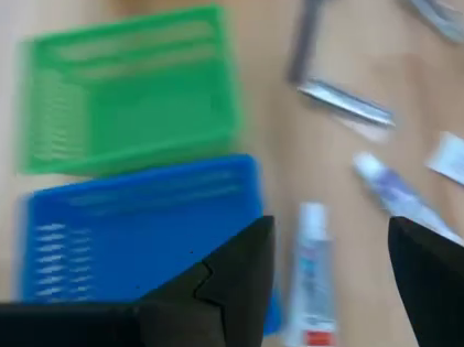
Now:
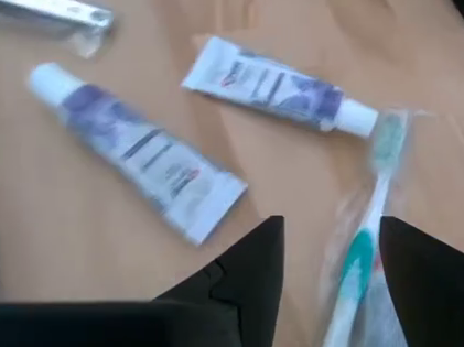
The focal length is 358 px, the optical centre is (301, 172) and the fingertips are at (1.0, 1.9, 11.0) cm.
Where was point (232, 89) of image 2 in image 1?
[461, 176]
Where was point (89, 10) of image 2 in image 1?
[380, 113]
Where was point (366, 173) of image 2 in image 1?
out of view
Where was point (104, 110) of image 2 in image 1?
[396, 186]
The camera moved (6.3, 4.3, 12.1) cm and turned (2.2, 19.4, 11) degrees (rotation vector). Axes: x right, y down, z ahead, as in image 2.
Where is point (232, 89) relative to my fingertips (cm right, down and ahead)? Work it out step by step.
Match in image 1: (461, 176)
Lens distortion: small
Corrected for the turn = (461, 176) rotated by (-2.2, -19.4, -11) degrees = (330, 172)
Shift in x = 330 - 232 = 98 px
Pixels from centre = 330 - 301 = 29 px
Depth = (focal length * move right - pixels from centre * move ahead) / shift = (358 * 6.3 - 29 * 12.1) / 98 = (2255.4 - 350.9) / 98 = 1904.5 / 98 = 19.4 cm
Right of the camera = (x - centre x) * depth / focal length = (232 - 301) * 19.4 / 358 = -3.7 cm
Down from the camera = (y - centre y) * depth / focal length = (89 - 172) * 19.4 / 358 = -4.5 cm
From the fingertips = (right, down, depth) - fingertips = (-3.7, -4.5, 19.4) - (1.0, 1.9, 11.0) = (-4.7, -6.4, 8.4) cm
If I closed now, would that point be between the fingertips? no
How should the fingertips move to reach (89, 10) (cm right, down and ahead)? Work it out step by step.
Match in image 1: (380, 113)
Lens distortion: small
Corrected for the turn = (380, 113) rotated by (-2.2, -19.4, -11) degrees = (247, 126)
Shift in x = 247 - 89 = 158 px
Pixels from centre = 247 - 301 = -54 px
Depth = (focal length * move right - pixels from centre * move ahead) / shift = (358 * 6.3 - (-54) * 12.1) / 158 = (2255.4 - (-653.4)) / 158 = 2908.8 / 158 = 18.4 cm
Right of the camera: about -11.0 cm
Down from the camera: about -8.5 cm
From the fingertips = (right, down, depth) - fingertips = (-11.0, -8.5, 18.4) - (1.0, 1.9, 11.0) = (-12.0, -10.4, 7.4) cm
If I closed now, would that point be between the fingertips? no
